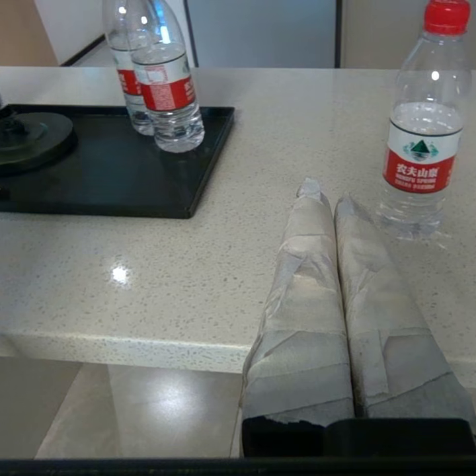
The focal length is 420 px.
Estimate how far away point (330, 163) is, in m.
0.50
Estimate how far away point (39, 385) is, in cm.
113.3
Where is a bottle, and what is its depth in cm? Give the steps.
Position in the image: (433, 78)
Edge pixels: (391, 112), (463, 123)
Size in the image = √((463 - 391)² + (123 - 112)²) = 73 px
Real size ≈ 5.6 cm
Depth = focal length × real size / size in the image = 420 × 5.6 / 73 = 32.2 cm
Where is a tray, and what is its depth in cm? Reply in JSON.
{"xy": [121, 179], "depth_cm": 48.0}
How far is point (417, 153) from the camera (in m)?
0.34
